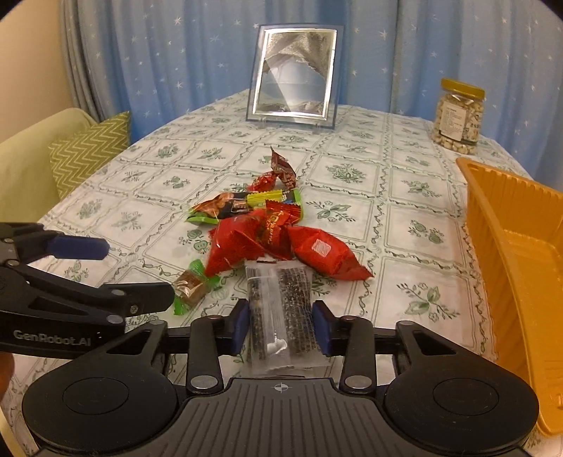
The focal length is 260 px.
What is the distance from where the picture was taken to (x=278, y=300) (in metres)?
0.137

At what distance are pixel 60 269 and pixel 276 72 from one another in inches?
18.30

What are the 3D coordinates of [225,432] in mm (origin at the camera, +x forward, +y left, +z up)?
(41, 11, -37)

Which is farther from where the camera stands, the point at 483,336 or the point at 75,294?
the point at 483,336

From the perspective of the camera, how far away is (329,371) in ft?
0.414

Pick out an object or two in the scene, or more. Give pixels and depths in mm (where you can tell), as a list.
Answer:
- green zigzag cushion (92, 148): 731 mm
- orange tray (510, 246)
- small green-wrapped candy (192, 287): 177 mm

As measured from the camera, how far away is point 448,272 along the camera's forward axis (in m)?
0.190

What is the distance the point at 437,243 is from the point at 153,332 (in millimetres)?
239

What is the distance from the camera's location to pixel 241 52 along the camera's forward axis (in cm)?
66.4

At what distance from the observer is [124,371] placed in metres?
0.054

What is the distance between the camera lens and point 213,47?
677mm

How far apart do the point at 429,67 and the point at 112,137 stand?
105.7cm

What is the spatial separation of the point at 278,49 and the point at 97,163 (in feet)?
2.449

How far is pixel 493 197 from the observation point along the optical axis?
218mm

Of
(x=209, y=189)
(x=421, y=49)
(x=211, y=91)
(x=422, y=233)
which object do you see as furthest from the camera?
(x=211, y=91)

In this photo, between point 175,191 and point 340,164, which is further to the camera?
point 340,164

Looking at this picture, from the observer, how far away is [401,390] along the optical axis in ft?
0.167

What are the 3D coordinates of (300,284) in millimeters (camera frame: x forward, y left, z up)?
(144, -11, -23)
